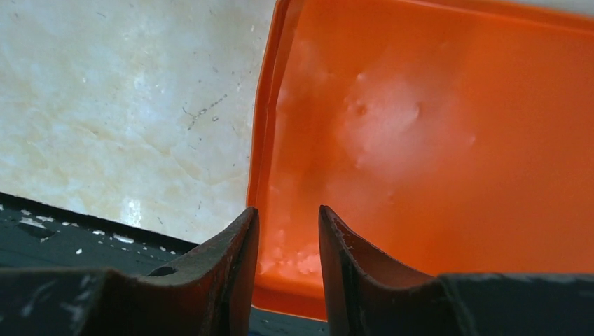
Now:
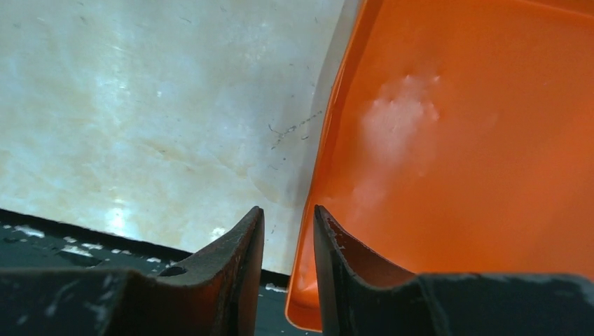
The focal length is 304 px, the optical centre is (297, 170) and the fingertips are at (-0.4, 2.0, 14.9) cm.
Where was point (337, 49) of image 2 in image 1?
[234, 39]
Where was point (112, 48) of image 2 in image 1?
[44, 40]
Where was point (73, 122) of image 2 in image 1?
[18, 106]
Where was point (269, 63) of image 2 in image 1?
[176, 52]
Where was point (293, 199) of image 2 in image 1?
[213, 177]
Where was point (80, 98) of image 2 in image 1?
[21, 85]
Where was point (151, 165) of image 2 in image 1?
[88, 145]
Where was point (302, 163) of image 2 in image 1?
[217, 143]
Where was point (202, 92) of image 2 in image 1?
[123, 79]
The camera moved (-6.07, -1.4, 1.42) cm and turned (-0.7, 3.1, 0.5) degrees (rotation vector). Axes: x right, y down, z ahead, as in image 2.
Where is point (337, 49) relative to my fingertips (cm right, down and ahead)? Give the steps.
Match in image 1: (234, 39)
Lens distortion: small
Corrected for the turn = (234, 39) rotated by (0.7, -3.1, -0.5) degrees = (215, 33)
Disparity in x = 215 - 337 = -122 px
Pixels from centre = 215 - 297 = -82 px
Depth = (focal length * move right - pixels from centre * move ahead) / disparity = (304 * (-6.07) - (-82) * 1.42) / (-122) = (-1845.28 - (-116.44)) / (-122) = -1728.84 / (-122) = 14.2 cm
Right of the camera = (x - centre x) * depth / focal length = (337 - 297) * 14.2 / 304 = 1.9 cm
Down from the camera = (y - centre y) * depth / focal length = (49 - 170) * 14.2 / 304 = -5.7 cm
Offset = (right, down, depth) - fingertips = (1.9, -5.7, 14.2) - (-0.4, 2.0, 14.9) = (2.3, -7.7, -0.7) cm
Is that point where the fingertips would close? no
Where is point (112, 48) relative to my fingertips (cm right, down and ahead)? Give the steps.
Match in image 1: (44, 40)
Lens distortion: small
Corrected for the turn = (44, 40) rotated by (0.7, -3.1, -0.5) degrees = (12, 31)
Disparity in x = 12 - 112 = -100 px
Pixels from centre = 12 - 297 = -285 px
Depth = (focal length * move right - pixels from centre * move ahead) / disparity = (304 * (-6.07) - (-285) * 1.42) / (-100) = (-1845.28 - (-404.7)) / (-100) = -1440.58 / (-100) = 14.4 cm
Right of the camera = (x - centre x) * depth / focal length = (112 - 297) * 14.4 / 304 = -8.8 cm
Down from the camera = (y - centre y) * depth / focal length = (48 - 170) * 14.4 / 304 = -5.8 cm
Offset = (right, down, depth) - fingertips = (-8.8, -5.8, 14.4) - (-0.4, 2.0, 14.9) = (-8.4, -7.8, -0.5) cm
Is that point where the fingertips would close? no
